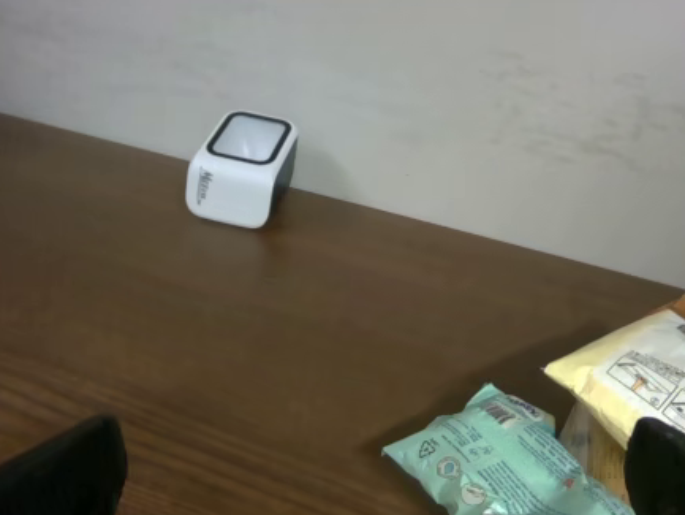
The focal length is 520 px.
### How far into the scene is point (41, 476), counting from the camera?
3.0 inches

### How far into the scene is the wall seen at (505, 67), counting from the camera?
21.0 inches

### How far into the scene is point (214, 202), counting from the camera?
21.3 inches

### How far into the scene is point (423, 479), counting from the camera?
10.3 inches

